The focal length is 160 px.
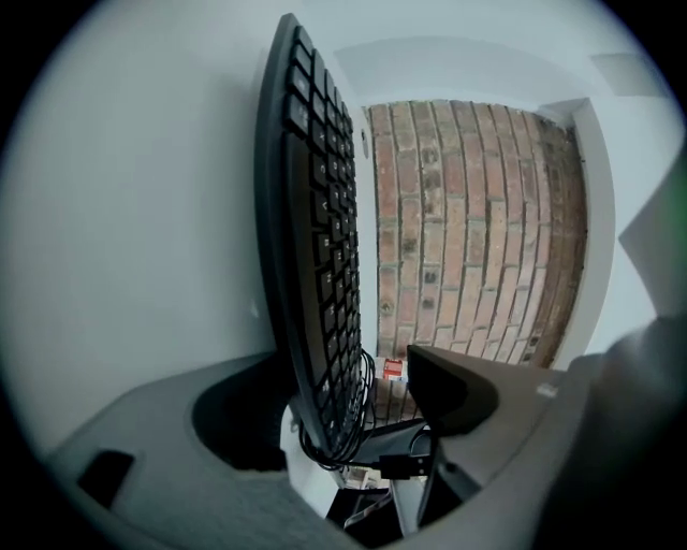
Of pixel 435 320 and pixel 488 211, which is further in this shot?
pixel 435 320

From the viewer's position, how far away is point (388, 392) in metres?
0.567

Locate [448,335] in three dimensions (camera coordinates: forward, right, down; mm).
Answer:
(449, 320, 197)

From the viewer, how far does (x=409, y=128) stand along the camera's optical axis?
350 mm

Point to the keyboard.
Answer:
[317, 248]

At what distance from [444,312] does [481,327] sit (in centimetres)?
14.0

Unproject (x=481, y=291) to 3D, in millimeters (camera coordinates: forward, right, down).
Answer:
(391, 389, 52)

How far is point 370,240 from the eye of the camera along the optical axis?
15.21 inches

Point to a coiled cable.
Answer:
[360,429]

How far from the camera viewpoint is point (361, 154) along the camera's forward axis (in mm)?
288

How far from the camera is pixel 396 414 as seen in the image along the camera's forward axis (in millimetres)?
585

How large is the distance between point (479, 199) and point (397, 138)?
282mm

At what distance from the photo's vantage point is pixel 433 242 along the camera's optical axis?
1.338 feet

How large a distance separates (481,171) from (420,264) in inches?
12.57

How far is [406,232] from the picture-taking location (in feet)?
1.393

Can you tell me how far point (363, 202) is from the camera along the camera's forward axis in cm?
31.6

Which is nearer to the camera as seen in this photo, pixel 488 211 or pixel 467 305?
pixel 488 211

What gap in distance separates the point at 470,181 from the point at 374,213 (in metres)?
0.284
